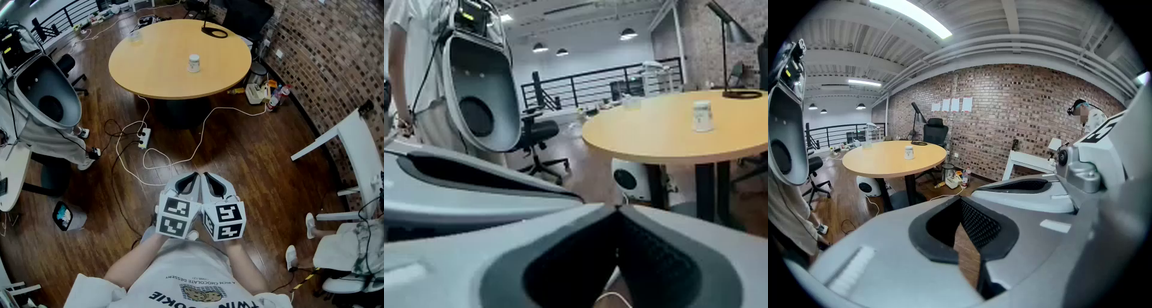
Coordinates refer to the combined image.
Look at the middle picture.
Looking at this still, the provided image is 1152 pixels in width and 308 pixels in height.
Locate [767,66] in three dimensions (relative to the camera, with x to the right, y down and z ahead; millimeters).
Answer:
(1404, -580, 1100)

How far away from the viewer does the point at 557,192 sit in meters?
0.124

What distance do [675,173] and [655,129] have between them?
4.419 ft

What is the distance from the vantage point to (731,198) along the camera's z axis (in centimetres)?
129.0

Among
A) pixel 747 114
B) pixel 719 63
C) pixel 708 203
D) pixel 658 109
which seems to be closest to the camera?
pixel 747 114

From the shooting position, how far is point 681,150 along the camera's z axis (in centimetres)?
53.3

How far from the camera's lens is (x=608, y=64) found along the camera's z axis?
4.719 m

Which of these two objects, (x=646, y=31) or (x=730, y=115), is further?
(x=646, y=31)

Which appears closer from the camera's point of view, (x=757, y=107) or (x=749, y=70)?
(x=757, y=107)

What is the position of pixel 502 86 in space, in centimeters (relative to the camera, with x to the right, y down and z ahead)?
(-32.6, -27.7, 88.7)

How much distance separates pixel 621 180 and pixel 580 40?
13.496 ft

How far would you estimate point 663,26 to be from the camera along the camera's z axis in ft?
13.595

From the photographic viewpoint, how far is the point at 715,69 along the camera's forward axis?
302.0 centimetres

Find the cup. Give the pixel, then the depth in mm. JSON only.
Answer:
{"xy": [704, 114], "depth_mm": 592}

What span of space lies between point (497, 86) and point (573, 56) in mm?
4395

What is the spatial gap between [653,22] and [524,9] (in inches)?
121.73

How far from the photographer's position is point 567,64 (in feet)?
16.047

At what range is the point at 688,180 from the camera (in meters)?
1.747
